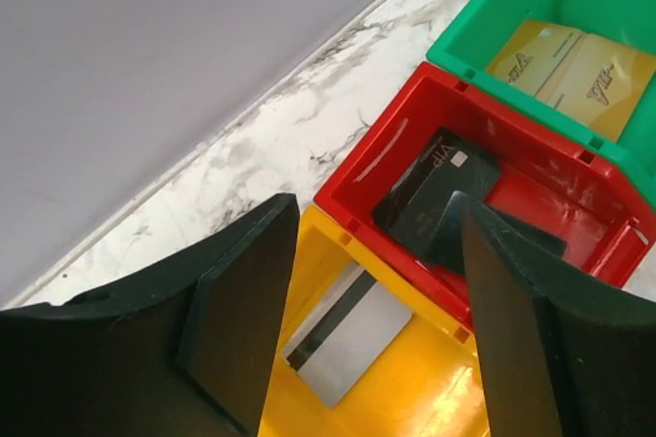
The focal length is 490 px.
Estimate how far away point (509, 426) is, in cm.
9.0
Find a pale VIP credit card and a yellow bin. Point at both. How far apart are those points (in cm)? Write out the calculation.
Pale VIP credit card: pixel (349, 327), depth ~ 34.5 cm
Yellow bin: pixel (419, 396), depth ~ 32.5 cm
Offset in the image plane ~ 6.2 cm
Depth offset = 34.5 - 32.5 = 2.0 cm
Total distance = sqrt(offset in the image plane**2 + depth offset**2) = sqrt(6.2**2 + 2.0**2) = 6.5 cm
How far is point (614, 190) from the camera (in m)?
0.28
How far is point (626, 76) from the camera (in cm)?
35.0
